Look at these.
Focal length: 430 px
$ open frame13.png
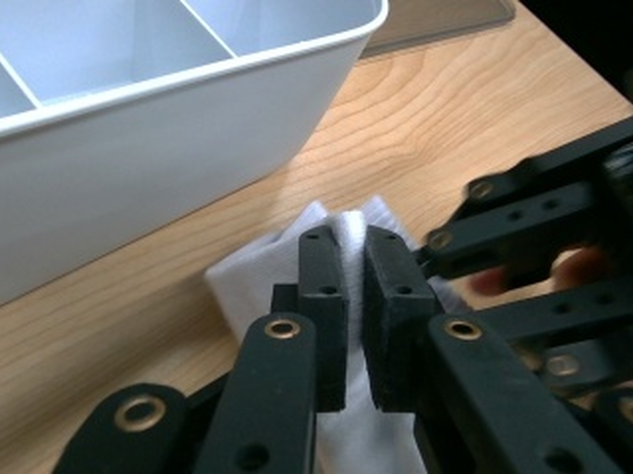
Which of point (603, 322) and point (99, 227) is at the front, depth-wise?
Point (603, 322)
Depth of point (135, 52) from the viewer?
Roughly 250 mm
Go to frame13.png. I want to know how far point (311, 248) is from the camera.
Roughly 108 mm
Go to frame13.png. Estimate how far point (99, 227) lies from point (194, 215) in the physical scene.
Roughly 62 mm
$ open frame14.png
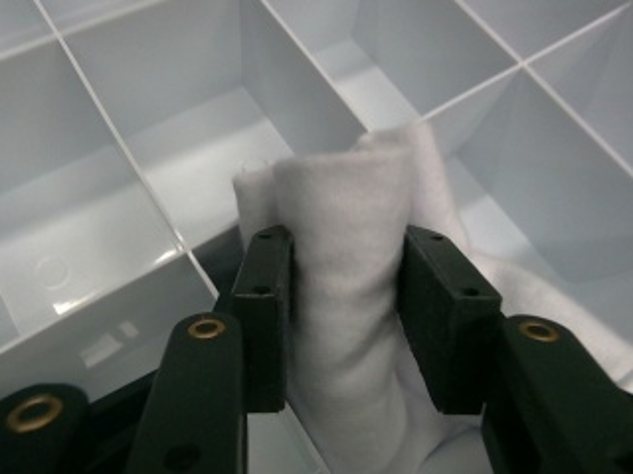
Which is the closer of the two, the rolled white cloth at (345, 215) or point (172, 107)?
The rolled white cloth at (345, 215)
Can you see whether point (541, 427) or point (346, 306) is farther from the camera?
Point (346, 306)
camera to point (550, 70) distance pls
Roughly 238 mm
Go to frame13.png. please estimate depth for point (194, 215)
Roughly 239 mm
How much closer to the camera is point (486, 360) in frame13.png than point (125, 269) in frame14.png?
159 mm
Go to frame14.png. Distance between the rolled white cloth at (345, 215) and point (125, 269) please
Roughly 169 mm
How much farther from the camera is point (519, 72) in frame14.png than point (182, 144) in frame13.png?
53 mm
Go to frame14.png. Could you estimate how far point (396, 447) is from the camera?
Roughly 116 mm
